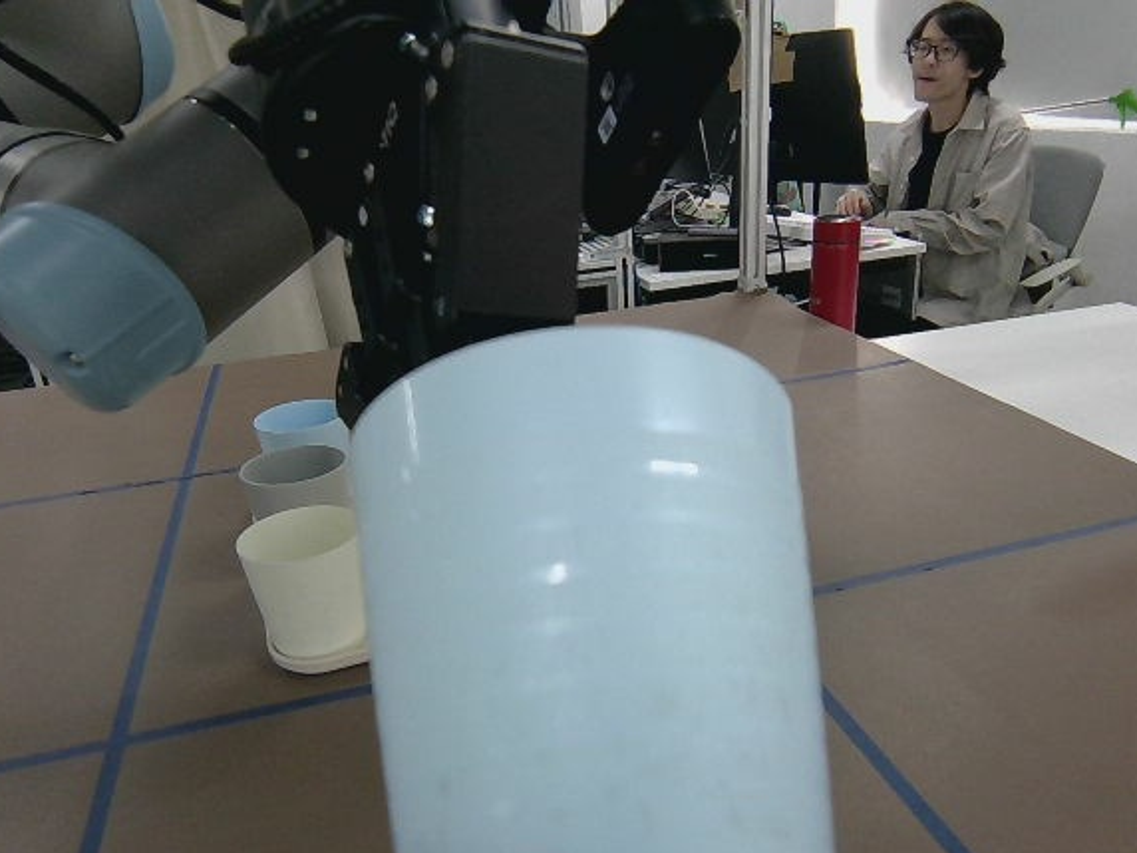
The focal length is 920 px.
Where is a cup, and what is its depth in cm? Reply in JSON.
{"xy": [585, 551], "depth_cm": 14.1}
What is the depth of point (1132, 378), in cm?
125.3
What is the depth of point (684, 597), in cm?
14.2
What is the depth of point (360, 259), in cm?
24.9
